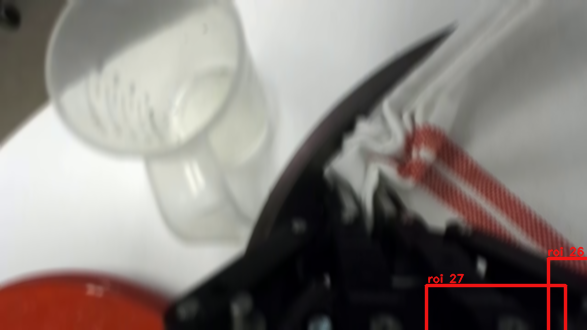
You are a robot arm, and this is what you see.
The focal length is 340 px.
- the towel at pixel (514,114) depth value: 0.161 meters
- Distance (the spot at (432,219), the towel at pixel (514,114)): 0.064 meters
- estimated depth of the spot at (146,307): 0.190 meters
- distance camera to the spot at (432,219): 0.173 meters
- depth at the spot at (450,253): 0.102 meters
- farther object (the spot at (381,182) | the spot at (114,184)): the spot at (114,184)
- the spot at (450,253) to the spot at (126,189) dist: 0.205 meters
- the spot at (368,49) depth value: 0.217 meters
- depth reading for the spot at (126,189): 0.228 meters
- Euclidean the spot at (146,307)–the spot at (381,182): 0.148 meters
